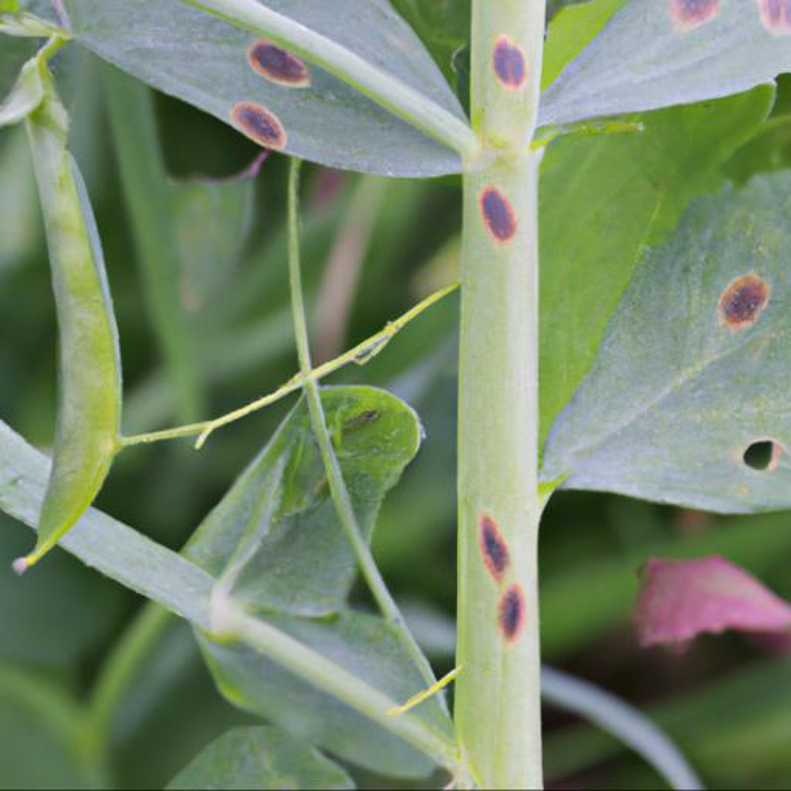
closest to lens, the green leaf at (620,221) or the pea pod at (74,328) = The pea pod.
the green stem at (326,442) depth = 16.1 cm.
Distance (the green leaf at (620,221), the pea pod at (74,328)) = 5.5 cm.
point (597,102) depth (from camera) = 16.3 cm.
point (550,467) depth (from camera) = 16.5 cm.
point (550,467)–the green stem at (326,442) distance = 2.1 cm.
